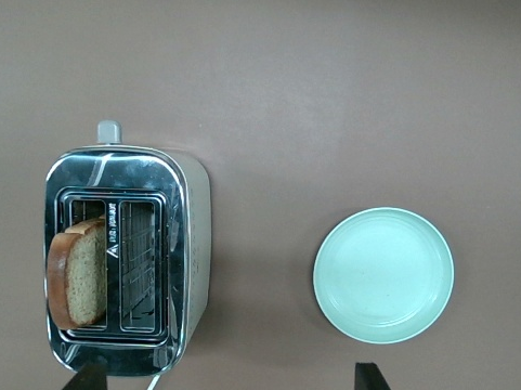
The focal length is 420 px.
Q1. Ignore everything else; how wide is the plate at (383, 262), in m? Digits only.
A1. 0.199

